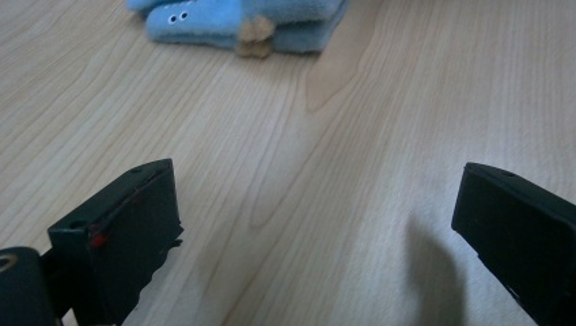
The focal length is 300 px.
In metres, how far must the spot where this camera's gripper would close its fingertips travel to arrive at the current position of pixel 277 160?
0.02

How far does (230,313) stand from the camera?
0.09 m

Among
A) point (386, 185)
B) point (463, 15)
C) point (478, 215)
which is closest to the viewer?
point (478, 215)

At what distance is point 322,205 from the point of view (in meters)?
0.11

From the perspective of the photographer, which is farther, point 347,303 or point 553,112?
point 553,112

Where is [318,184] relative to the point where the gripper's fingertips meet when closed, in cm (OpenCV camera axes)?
(0.2, 0.2, 0.3)

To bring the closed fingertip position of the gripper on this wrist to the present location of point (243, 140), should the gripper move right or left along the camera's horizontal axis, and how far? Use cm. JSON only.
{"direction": "left", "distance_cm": 2.9}

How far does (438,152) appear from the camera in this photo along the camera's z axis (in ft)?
0.39

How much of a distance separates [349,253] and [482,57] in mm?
120

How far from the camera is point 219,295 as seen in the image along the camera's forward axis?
0.10 metres

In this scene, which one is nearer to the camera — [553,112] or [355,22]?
[553,112]

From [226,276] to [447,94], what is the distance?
122mm

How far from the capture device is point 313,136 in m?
0.13

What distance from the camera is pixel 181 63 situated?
0.517ft

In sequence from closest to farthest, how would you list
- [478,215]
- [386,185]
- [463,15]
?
[478,215] < [386,185] < [463,15]

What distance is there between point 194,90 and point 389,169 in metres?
0.10

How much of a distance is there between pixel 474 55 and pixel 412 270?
11.5cm

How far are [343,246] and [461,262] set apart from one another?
0.04 metres

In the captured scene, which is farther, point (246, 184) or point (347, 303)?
point (246, 184)

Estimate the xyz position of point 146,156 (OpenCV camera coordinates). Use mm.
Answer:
(-61, -2, 128)

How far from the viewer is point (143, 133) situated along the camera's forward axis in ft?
0.44

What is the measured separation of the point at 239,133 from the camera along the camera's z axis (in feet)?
0.43

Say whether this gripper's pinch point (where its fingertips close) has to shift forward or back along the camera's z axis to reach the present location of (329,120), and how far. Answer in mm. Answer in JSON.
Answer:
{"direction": "forward", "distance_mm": 18}

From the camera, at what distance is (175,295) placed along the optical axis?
0.10 meters

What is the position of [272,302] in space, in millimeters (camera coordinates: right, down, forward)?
(-5, 45, 95)

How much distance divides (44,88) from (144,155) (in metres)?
0.08

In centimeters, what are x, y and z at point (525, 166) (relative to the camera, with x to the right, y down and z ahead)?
(9.3, 0.1, 11.3)
